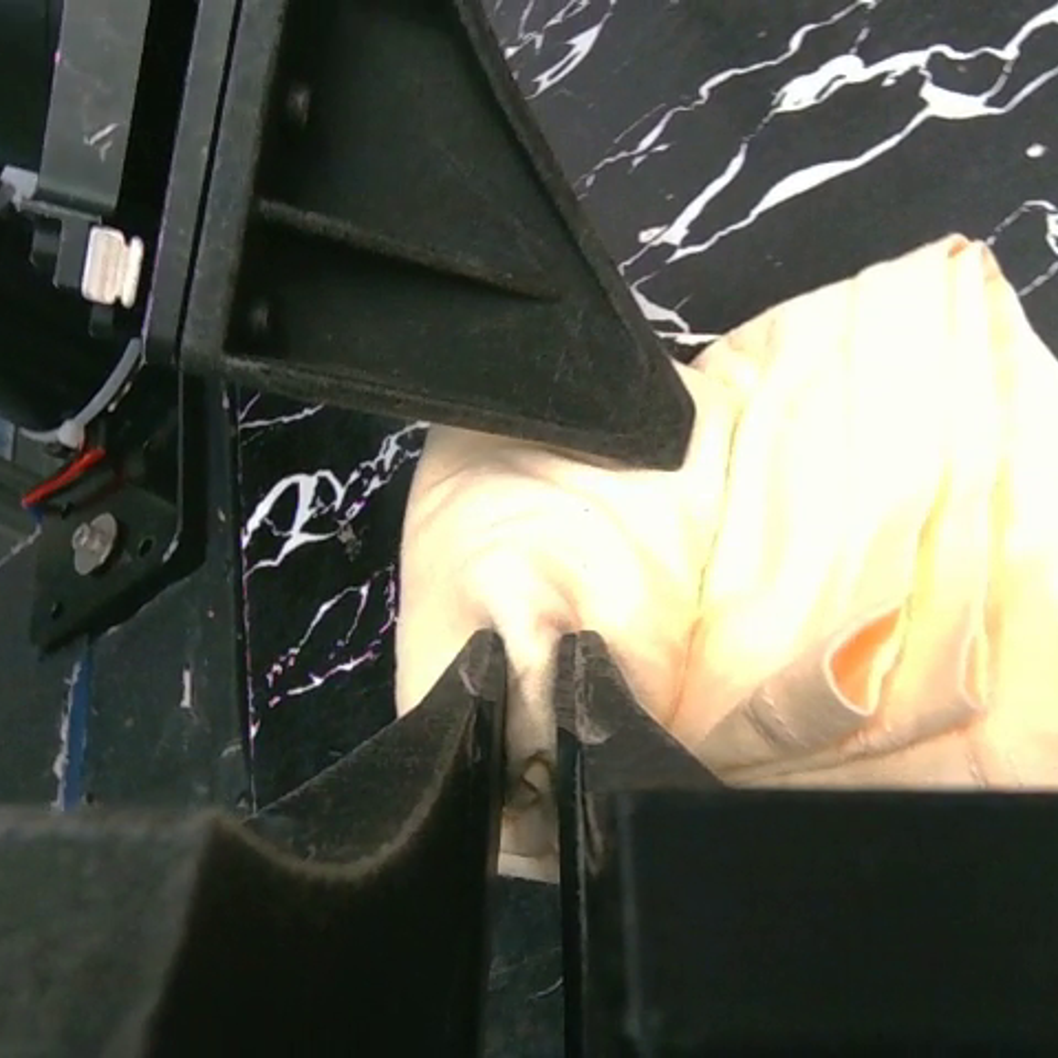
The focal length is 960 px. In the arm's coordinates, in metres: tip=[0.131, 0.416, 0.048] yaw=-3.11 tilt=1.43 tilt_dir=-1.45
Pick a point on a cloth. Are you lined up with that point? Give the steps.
Cloth: at (909, 596)
Where the gripper would land, going straight down: (533, 651)
Gap right in the image ≈ 0.055 m
Gap up in the image ≈ 0.000 m
Image right, in the arm's axes = (cos(yaw), sin(yaw)) = (cos(-3.11), sin(-3.11)) = (-1.000, -0.032)
Image up, in the arm's axes = (-sin(yaw), cos(yaw)) = (0.032, -1.000)
Move = gap right × image right + gap up × image up = 0.055 × (-1.000, -0.032) + 0.000 × (0.032, -1.000) = (-0.055, -0.002) m
Target = tip + move = (0.131, 0.416) + (-0.055, -0.002) = (0.076, 0.414) m
Length of the move = √((-0.055)² + (-0.002)²) = 0.055 m
Lined up (within 0.02 m)? 0.055 ≥ 0.02, so no
